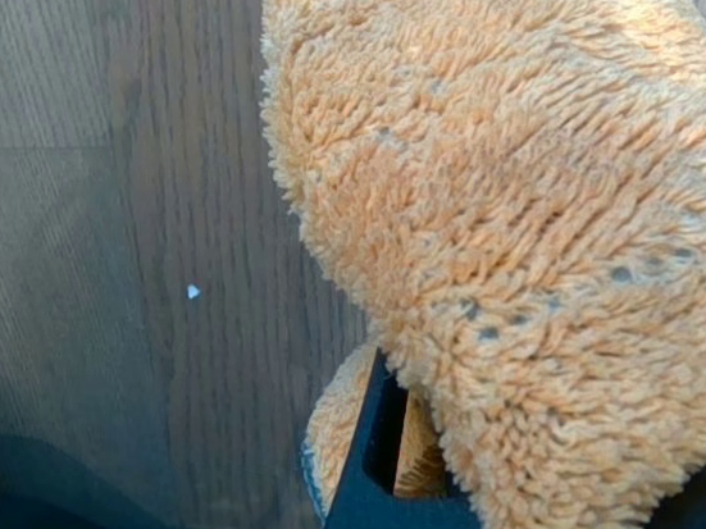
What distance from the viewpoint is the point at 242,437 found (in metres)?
0.508

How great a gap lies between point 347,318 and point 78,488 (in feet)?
0.715

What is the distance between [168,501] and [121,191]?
20.8 cm

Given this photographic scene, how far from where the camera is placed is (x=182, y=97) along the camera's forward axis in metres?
0.424

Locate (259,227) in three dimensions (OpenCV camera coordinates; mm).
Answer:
(-49, -20, 449)

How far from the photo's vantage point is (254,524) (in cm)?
53.6

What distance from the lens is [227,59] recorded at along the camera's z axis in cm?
41.3

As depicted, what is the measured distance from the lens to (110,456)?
52.7cm

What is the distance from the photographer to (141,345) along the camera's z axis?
19.28 inches

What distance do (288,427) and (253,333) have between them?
6.6cm

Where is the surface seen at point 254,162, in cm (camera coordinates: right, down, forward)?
(-5.0, -5.3, 43.4)

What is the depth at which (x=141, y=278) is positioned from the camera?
0.471m

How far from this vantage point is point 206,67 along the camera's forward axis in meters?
0.416

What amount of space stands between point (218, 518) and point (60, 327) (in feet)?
0.514

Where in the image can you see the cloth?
(534, 190)

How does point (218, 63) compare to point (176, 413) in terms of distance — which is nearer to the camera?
point (218, 63)
